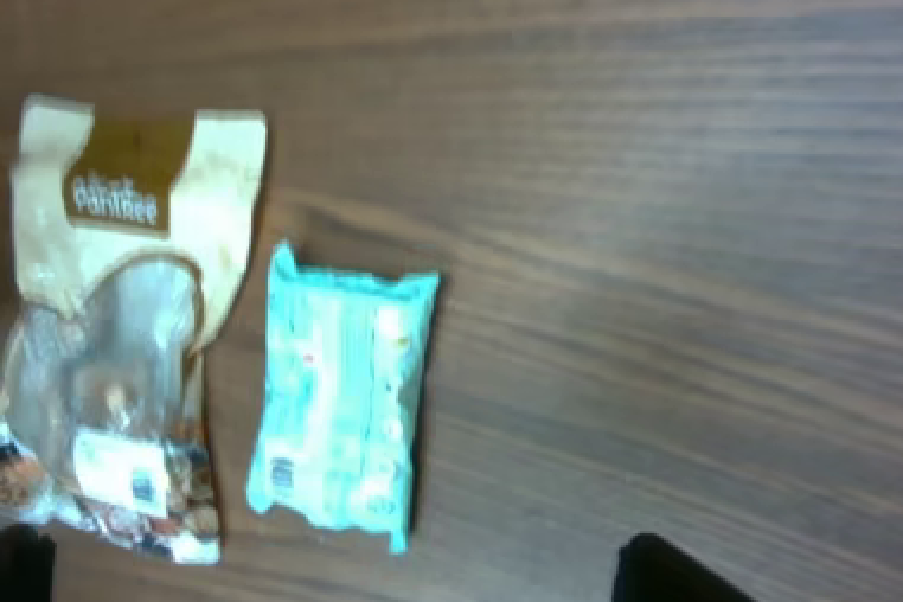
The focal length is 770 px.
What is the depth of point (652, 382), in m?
0.30
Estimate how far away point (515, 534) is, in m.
0.33
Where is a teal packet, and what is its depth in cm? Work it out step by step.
Pixel: (347, 318)
Edge pixels: (323, 527), (355, 273)
Size in the image = √((355 - 323)² + (527 - 273)²) = 256 px
True size ≈ 11.7 cm
Distance from the camera = focal length · true size / size in the image = 770 · 11.7 / 256 = 35.2 cm
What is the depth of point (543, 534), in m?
0.33
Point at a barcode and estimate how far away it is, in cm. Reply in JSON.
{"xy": [283, 460], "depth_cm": 34.8}
